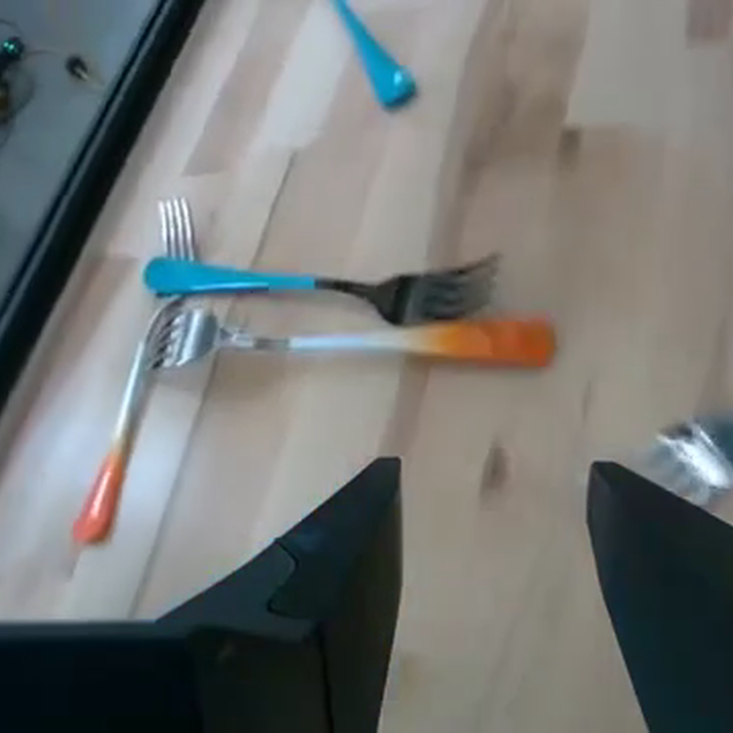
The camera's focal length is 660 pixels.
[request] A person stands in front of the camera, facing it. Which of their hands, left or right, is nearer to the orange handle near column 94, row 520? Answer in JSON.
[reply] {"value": "right"}
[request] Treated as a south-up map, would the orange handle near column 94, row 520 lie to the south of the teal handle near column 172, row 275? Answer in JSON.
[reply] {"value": "no"}
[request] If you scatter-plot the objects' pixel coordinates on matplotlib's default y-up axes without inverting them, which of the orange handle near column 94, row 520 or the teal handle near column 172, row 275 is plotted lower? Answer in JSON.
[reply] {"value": "the teal handle"}
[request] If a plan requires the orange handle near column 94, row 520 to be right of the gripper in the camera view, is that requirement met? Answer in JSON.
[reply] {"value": "no"}
